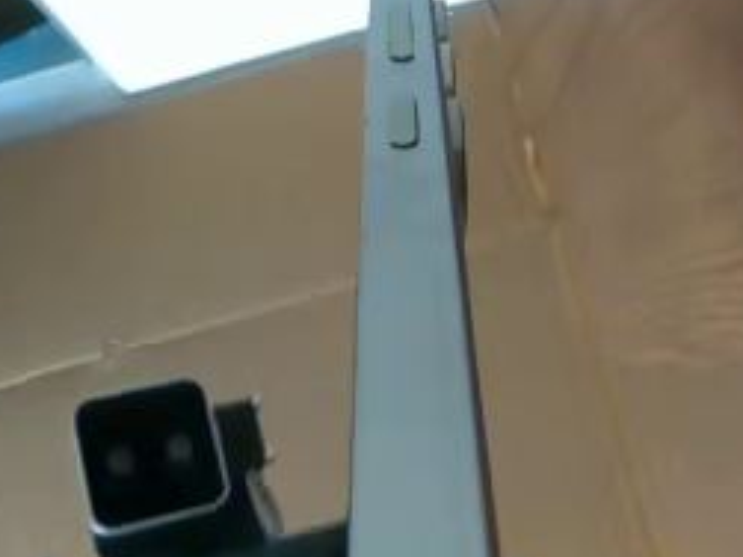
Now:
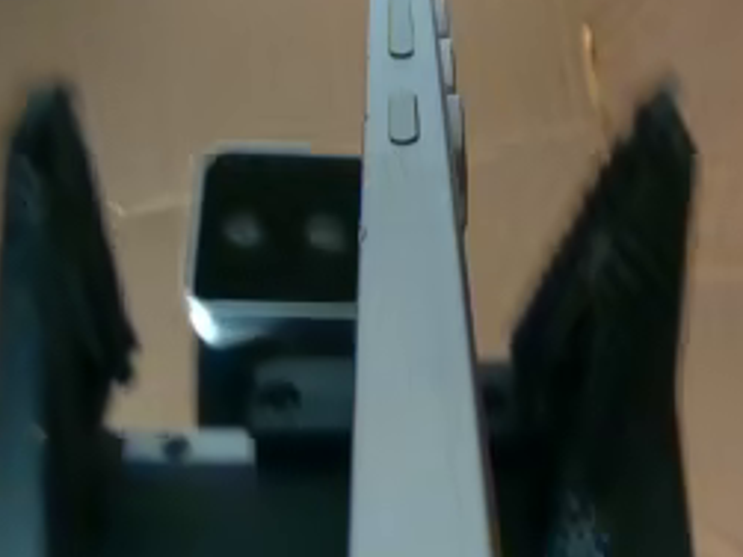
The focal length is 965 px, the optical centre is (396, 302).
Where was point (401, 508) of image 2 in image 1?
moved
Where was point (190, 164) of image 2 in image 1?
[183, 297]
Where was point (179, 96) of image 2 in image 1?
[167, 237]
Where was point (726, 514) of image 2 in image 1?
out of view
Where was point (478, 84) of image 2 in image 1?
hidden
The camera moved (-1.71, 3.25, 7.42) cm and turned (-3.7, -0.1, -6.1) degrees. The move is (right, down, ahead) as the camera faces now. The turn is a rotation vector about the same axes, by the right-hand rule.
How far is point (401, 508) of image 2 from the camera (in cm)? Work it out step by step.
In image 1: it moved, so can't triangulate
Depth by eye ≈ 7.5 cm
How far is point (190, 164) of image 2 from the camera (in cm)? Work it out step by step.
In image 1: (183, 297)
Lens distortion: small
Without the rotation = (183, 297) rotated by (3.7, 0.1, 6.1) degrees = (189, 212)
Shift in y = 212 - 164 = 48 px
Pixels from centre = 212 - 302 = -90 px
Depth = (focal length * move down - pixels from centre * move ahead) / shift = (965 * 3.25 - (-90) * 7.42) / 48 = (3136.25 - (-667.8)) / 48 = 3804.05 / 48 = 79.3 cm
